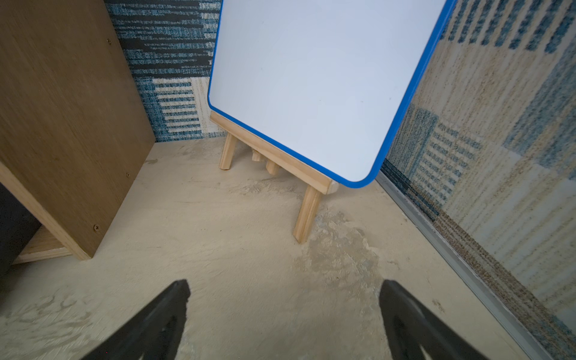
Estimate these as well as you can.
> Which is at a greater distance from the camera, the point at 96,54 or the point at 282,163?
The point at 96,54.
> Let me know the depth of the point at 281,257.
22.9 centimetres.
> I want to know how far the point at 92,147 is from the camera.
24.0 centimetres.
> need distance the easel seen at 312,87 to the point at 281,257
17.5 centimetres.
